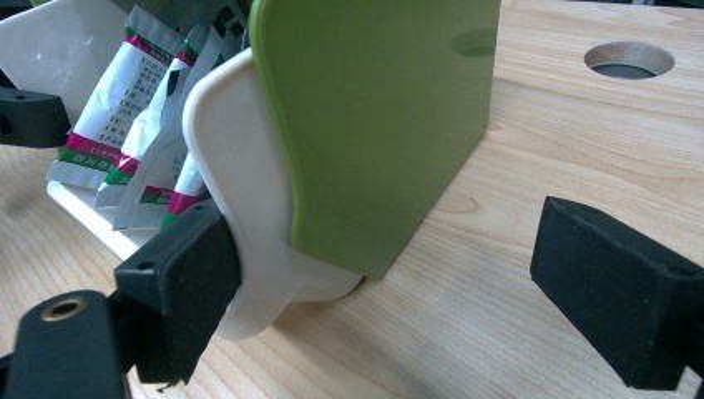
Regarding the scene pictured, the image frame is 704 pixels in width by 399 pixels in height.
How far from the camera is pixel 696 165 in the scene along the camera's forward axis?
175mm

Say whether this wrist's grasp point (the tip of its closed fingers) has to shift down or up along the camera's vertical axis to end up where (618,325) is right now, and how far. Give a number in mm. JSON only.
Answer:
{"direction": "down", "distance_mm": 18}

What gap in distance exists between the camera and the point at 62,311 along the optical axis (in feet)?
0.198

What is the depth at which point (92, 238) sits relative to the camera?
22.1cm

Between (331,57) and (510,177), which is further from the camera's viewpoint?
(510,177)

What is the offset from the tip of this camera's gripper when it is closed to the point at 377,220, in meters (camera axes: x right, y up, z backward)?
(0.001, -0.002, -0.027)

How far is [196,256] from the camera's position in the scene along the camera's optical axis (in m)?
0.071

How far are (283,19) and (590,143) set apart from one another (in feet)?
0.630

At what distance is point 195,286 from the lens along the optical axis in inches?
2.78

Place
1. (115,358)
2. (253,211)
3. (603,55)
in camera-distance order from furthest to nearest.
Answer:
(603,55)
(253,211)
(115,358)

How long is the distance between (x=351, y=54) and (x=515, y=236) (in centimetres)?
12.0

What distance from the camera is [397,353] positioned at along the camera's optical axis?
0.469ft

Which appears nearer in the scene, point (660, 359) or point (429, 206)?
point (660, 359)

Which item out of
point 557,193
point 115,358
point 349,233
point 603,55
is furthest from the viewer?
point 603,55

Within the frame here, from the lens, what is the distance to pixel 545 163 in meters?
0.194

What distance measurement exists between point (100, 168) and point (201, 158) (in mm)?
110

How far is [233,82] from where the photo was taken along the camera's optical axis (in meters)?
0.069

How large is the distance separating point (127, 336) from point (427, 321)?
0.378ft

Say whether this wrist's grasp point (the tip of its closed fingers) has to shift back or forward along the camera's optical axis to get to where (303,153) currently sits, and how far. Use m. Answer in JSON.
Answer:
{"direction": "back", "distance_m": 0.024}

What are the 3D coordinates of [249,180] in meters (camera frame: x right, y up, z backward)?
(-0.023, 0.004, -0.080)

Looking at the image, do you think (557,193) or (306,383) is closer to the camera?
(306,383)

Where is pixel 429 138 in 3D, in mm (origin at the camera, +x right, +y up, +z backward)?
(33, 25, -153)

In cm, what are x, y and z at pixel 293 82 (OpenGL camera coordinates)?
(-1.3, 2.6, -8.1)

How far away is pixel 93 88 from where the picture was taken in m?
0.163

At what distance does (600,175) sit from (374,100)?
0.459 ft

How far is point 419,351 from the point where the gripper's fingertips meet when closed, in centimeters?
6.4
